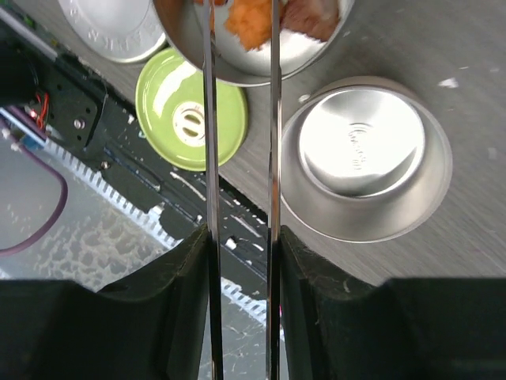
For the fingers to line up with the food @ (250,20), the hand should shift 3mm to the right.
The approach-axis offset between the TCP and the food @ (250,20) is 145mm.
